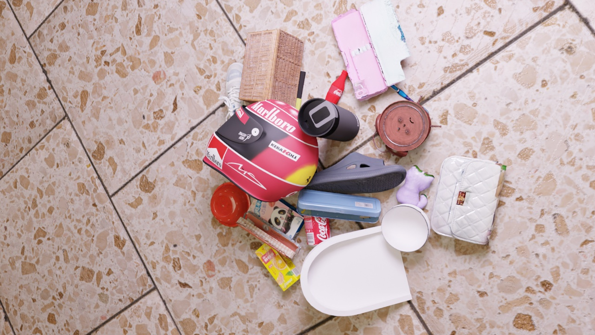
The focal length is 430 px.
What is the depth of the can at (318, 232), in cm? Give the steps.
Edges: (314, 216), (314, 246)
True span across the view ≈ 7.8 cm
Apparent span = 246 − 216 = 30 px
Distance from the camera = focal length × true span ÷ apparent span = 430 × 7.8 ÷ 30 = 111.8 cm
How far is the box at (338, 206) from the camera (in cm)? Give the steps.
Edges: (297, 201), (381, 211)
True span across the view ≈ 21.2 cm
Apparent span = √((381 − 297)² + (211 − 201)²) = 85 px
Distance from the camera = focal length × true span ÷ apparent span = 430 × 21.2 ÷ 85 = 107.2 cm
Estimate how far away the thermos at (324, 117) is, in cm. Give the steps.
Edges: (298, 114), (359, 125)
True span across the view ≈ 14.7 cm
Apparent span = √((359 − 298)² + (125 − 114)²) = 62 px
Distance from the camera = focal length × true span ÷ apparent span = 430 × 14.7 ÷ 62 = 102.0 cm
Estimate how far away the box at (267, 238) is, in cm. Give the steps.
Edges: (241, 217), (296, 253)
True span across the view ≈ 17.8 cm
Apparent span = √((296 − 241)² + (253 − 217)²) = 66 px
Distance from the camera = focal length × true span ÷ apparent span = 430 × 17.8 ÷ 66 = 116.0 cm
